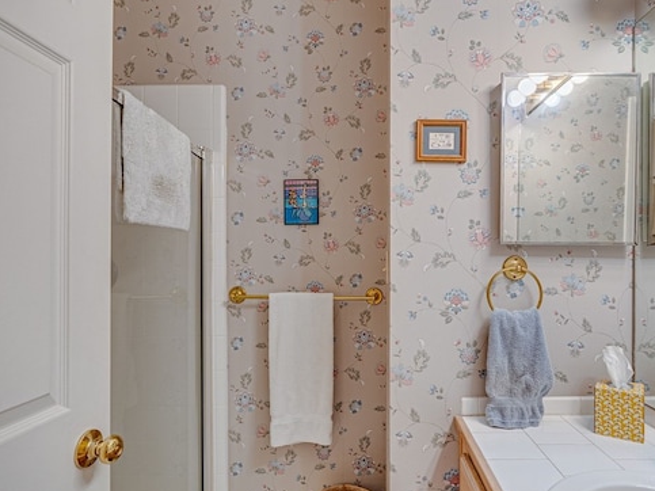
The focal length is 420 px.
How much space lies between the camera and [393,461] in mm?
1256

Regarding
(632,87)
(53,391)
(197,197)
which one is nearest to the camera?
(53,391)

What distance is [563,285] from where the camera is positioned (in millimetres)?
1225

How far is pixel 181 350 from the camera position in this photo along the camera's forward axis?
61.5 inches

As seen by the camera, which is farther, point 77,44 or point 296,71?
point 296,71

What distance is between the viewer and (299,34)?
178cm

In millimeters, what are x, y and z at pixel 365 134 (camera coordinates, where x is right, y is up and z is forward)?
(164, 460, 1753)

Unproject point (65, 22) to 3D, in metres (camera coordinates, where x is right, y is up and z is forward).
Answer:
(-0.42, 0.36, 0.72)

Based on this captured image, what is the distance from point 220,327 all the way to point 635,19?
1.82m

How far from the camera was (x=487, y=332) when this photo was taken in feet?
4.05

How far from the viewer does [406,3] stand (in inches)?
50.3

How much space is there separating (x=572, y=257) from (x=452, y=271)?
0.37m

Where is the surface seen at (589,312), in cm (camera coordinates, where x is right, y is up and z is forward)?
(81, -21, 121)

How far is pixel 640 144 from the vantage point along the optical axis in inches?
46.6

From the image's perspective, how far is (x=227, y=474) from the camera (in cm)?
178

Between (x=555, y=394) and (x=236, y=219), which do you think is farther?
(x=236, y=219)

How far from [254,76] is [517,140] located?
112cm

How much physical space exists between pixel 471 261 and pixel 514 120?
44 centimetres

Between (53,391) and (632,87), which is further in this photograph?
(632,87)

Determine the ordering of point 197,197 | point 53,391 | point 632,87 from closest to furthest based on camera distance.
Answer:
point 53,391
point 632,87
point 197,197

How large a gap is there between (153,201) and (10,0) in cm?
64

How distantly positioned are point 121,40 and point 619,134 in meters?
1.97

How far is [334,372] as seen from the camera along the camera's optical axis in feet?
5.68
